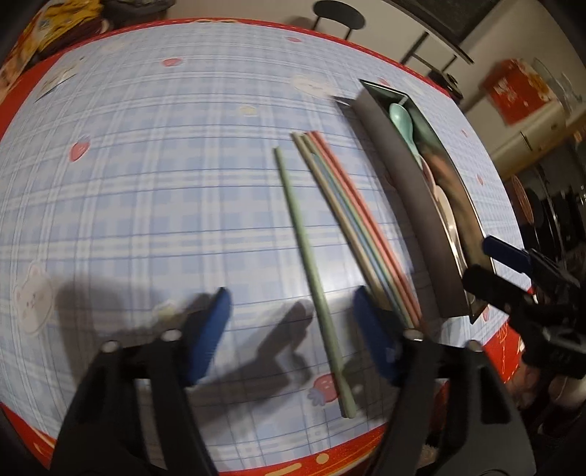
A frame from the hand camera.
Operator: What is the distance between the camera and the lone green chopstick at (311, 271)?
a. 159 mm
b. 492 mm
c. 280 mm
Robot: a.
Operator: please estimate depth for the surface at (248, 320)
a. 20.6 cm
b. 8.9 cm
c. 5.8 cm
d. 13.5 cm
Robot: d.
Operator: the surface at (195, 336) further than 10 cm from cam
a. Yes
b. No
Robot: b.
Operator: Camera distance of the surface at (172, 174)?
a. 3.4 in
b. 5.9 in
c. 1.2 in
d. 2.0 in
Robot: b.
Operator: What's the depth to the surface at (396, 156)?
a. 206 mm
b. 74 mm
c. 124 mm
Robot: a.
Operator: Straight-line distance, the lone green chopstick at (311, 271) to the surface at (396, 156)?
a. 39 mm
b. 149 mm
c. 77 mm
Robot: b.
